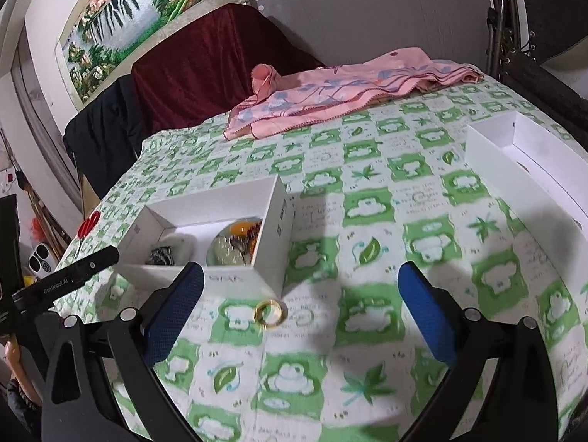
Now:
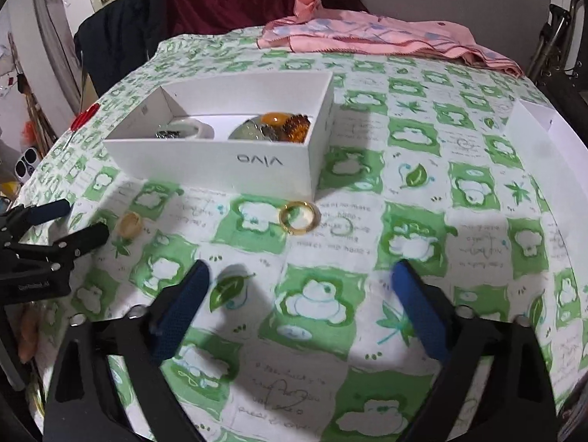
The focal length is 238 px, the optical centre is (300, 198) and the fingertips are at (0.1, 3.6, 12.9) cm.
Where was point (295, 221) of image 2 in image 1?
[268, 317]
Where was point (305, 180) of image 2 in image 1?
[266, 286]
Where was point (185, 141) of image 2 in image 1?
[171, 270]
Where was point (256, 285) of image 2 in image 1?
[245, 371]
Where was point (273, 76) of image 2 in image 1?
[232, 189]
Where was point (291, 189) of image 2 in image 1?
[260, 293]
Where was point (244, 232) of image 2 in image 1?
[231, 331]
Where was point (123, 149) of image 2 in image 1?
[128, 271]
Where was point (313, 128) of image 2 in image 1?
[258, 246]
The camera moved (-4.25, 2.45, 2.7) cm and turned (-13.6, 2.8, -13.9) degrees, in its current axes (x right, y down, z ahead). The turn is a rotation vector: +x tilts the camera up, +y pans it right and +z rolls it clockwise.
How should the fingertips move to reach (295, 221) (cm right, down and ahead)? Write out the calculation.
Match in image 1: (268, 317)
Lens distortion: too large to triangulate
Depth by eye ≈ 13.9 cm
Right of the camera = (x - centre x) * depth / focal length = (295 - 300) * 13.9 / 238 = -0.3 cm
Down from the camera = (y - centre y) * depth / focal length = (221 - 198) * 13.9 / 238 = 1.3 cm
From the fingertips = (right, down, depth) - fingertips = (-0.3, 1.3, 13.9) - (0.1, 3.6, 12.9) = (-0.4, -2.3, 1.0) cm
Between the fingers? no
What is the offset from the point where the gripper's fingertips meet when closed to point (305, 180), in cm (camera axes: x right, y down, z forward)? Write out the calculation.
Match in image 1: (266, 286)
Lens distortion: small
Without the rotation = (266, 286) rotated by (13.6, -2.8, 13.9) degrees = (243, 216)
Shift in x = 243 - 305 = -62 px
Pixels from centre = 243 - 300 = -57 px
Depth = (focal length * move right - pixels from centre * move ahead) / shift = (238 * (-4.25) - (-57) * 2.7) / (-62) = (-1011.5 - (-153.9)) / (-62) = -857.6 / (-62) = 13.8 cm
Right of the camera = (x - centre x) * depth / focal length = (305 - 300) * 13.8 / 238 = 0.3 cm
Down from the camera = (y - centre y) * depth / focal length = (180 - 198) * 13.8 / 238 = -1.0 cm
From the fingertips = (right, down, depth) - fingertips = (0.3, -1.0, 13.8) - (0.1, 3.6, 12.9) = (0.2, -4.6, 0.9) cm
Between the fingers? no
